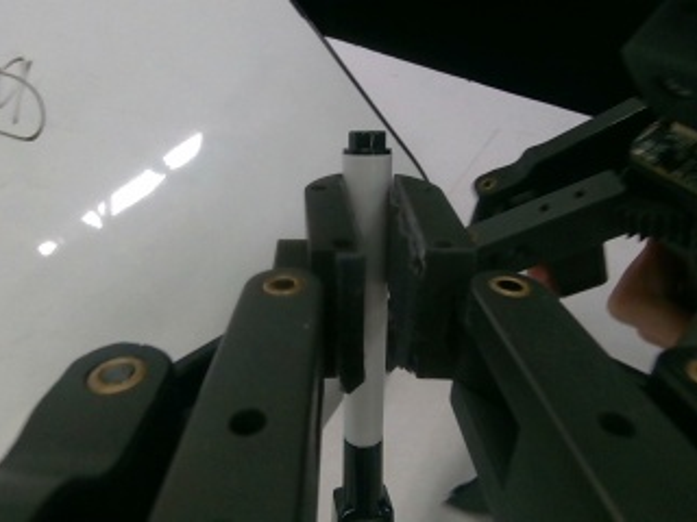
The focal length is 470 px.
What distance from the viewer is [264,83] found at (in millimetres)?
234

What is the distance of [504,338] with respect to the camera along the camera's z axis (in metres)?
0.069

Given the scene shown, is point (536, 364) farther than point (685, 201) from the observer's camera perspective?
No

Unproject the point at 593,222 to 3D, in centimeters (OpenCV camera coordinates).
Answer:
(7.5, -1.2, 14.5)

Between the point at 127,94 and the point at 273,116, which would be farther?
the point at 273,116

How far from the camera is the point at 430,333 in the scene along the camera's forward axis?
0.091 metres

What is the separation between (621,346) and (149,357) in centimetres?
27.5

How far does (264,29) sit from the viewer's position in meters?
0.241

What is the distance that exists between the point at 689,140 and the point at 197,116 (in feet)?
0.596

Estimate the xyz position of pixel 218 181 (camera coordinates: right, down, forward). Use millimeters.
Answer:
(-58, -36, 210)

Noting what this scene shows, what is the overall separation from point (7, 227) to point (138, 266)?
45 millimetres

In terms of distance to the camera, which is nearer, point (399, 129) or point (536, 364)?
point (536, 364)

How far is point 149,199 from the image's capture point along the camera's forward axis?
191mm

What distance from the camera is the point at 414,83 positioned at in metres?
0.447

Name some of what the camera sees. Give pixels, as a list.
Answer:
- white marker (367, 229)

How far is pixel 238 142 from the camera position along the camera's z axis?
0.721ft

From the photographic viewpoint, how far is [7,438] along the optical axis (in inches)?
5.87
